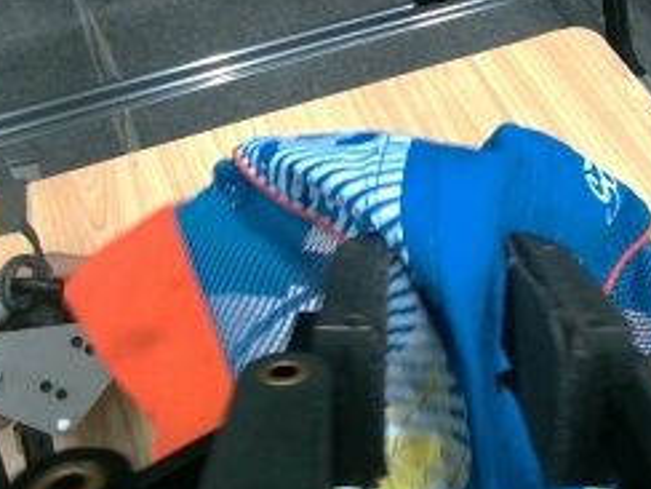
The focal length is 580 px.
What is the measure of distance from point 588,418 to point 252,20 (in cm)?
146.9

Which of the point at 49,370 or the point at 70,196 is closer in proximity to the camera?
the point at 49,370

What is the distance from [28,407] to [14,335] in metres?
0.030

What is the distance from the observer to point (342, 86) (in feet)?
4.410

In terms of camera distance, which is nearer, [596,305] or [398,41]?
[596,305]

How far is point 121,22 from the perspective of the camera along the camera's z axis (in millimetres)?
1412

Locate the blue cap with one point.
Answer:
[500,220]

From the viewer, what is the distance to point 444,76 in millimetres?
508

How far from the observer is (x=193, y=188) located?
45.9 centimetres

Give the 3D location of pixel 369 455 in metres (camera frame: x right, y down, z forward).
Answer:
(0.006, 0.028, 0.077)

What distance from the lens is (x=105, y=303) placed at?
16.7cm

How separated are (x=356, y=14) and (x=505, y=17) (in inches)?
15.64

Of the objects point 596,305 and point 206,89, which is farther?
point 206,89

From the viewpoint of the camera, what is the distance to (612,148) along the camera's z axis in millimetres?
466

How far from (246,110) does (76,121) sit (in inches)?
14.06

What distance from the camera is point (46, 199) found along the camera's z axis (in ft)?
1.491

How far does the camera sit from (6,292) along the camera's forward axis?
0.909 ft

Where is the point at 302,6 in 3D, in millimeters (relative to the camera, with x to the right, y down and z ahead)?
(-51, -583, 1436)
